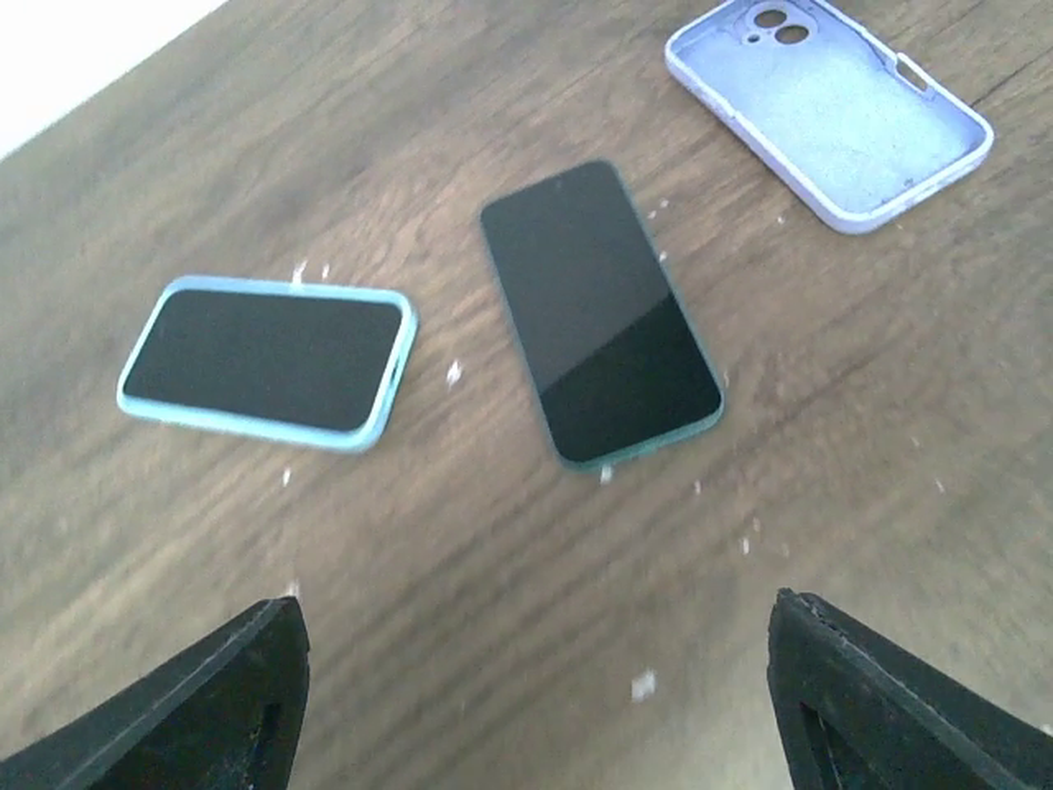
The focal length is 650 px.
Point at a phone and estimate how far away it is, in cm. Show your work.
Location: (601, 334)
Endpoints: (522, 349), (670, 285)
Size in the image = sqrt((670 - 522)^2 + (349 - 285)^2) = 161 px
Real size ≈ 6.9 cm
Distance from the camera = focal length * real size / size in the image = 650 * 6.9 / 161 = 27.9 cm
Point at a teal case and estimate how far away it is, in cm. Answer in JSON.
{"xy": [267, 364], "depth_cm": 30.5}
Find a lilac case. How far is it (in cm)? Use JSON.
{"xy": [831, 107], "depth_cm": 29.7}
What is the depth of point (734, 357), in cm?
26.4
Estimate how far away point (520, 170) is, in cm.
33.4
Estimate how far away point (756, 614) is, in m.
0.223
